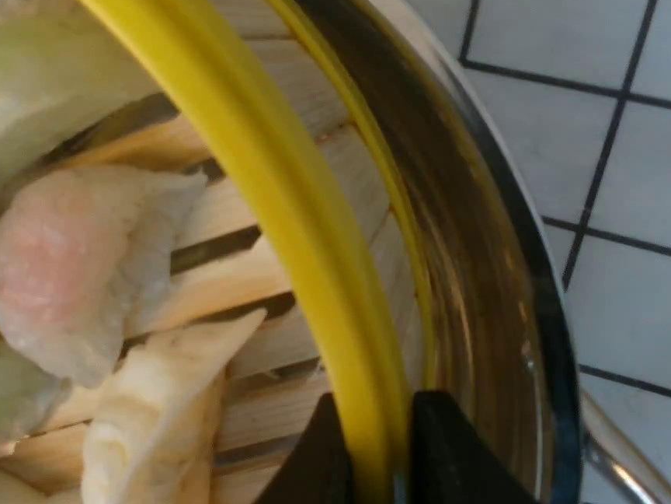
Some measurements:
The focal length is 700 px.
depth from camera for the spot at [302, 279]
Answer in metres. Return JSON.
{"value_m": 0.09}
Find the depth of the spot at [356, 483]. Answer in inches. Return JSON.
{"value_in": 4}
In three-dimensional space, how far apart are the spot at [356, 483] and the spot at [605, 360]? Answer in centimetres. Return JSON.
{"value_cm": 12}
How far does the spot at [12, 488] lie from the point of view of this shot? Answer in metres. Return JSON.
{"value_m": 0.17}
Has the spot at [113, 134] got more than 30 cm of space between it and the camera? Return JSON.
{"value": false}
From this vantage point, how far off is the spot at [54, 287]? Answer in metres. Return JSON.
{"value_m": 0.14}
